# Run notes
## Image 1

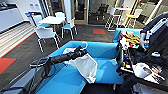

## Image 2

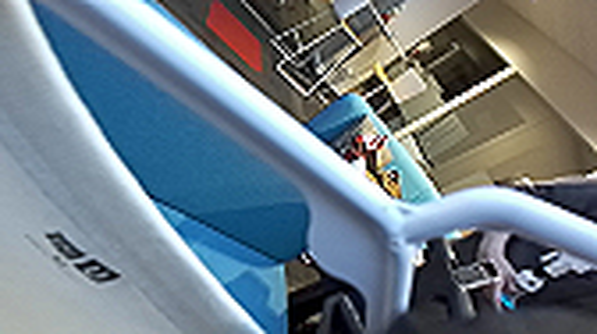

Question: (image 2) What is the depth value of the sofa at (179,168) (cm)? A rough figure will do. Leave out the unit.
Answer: 73

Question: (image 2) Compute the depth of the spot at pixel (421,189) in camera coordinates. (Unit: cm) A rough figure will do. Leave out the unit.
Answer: 196

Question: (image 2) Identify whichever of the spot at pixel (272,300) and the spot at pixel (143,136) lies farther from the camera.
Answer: spot at pixel (272,300)

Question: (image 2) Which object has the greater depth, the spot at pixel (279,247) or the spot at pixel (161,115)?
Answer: spot at pixel (279,247)

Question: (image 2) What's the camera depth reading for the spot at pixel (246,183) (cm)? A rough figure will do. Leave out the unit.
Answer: 77

